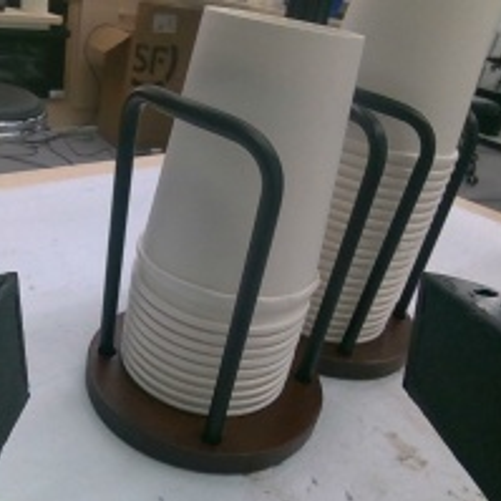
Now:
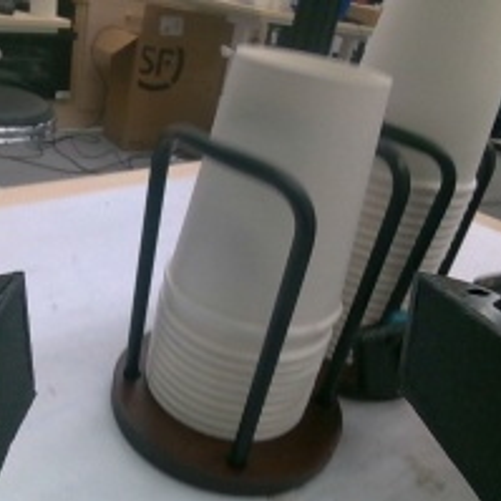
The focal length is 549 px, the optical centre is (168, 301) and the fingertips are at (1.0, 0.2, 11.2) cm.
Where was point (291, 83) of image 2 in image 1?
[260, 36]
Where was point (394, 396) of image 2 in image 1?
[377, 375]
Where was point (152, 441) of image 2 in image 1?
[126, 418]
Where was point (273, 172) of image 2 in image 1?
[239, 125]
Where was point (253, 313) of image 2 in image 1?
[224, 282]
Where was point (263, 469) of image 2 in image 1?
[238, 445]
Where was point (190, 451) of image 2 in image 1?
[164, 428]
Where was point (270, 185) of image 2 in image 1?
[236, 140]
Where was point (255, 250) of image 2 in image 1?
[225, 214]
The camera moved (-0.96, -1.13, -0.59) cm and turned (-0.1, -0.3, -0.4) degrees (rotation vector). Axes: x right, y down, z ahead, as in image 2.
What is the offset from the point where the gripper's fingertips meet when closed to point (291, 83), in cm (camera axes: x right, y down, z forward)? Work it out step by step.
In image 1: (260, 36)
Lens distortion: small
Corrected for the turn = (260, 36) rotated by (0.1, 0.3, 0.4) degrees = (265, 35)
Parallax in y = 35 − 83 = -48 px
Pixels from centre = 35 − 301 = -266 px
Depth = (focal length × move down − pixels from centre × move ahead) ÷ parallax = (549 × (-1.13) − (-266) × (-0.59)) ÷ (-48) = (-620.37 − 156.94) ÷ (-48) = -777.31 ÷ (-48) = 16.2 cm
Right of the camera = (x − centre x) × depth ÷ focal length = (291 − 168) × 16.2 ÷ 549 = 3.6 cm
Down from the camera = (y − centre y) × depth ÷ focal length = (83 − 301) × 16.2 ÷ 549 = -6.4 cm
Offset = (right, down, depth) − fingertips = (3.6, -6.4, 16.2) − (1.0, 0.2, 11.2) = (2.6, -6.6, 5.0) cm
Would the fingertips close on that exact spot? no
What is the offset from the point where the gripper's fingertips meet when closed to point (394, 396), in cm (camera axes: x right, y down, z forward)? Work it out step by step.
In image 1: (377, 375)
Lens distortion: small
Corrected for the turn = (377, 375) rotated by (0.1, 0.3, 0.4) degrees = (380, 376)
Parallax in y = 376 − 396 = -20 px
Pixels from centre = 376 − 301 = 75 px
Depth = (focal length × move down − pixels from centre × move ahead) ÷ parallax = (549 × (-1.13) − 75 × (-0.59)) ÷ (-20) = (-620.37 − (-44.25)) ÷ (-20) = -576.12 ÷ (-20) = 28.8 cm
Right of the camera = (x − centre x) × depth ÷ focal length = (394 − 168) × 28.8 ÷ 549 = 11.9 cm
Down from the camera = (y − centre y) × depth ÷ focal length = (396 − 301) × 28.8 ÷ 549 = 5.0 cm
Offset = (right, down, depth) − fingertips = (11.9, 5.0, 28.8) − (1.0, 0.2, 11.2) = (10.9, 4.8, 17.6) cm
Would the fingertips close on that exact spot? no
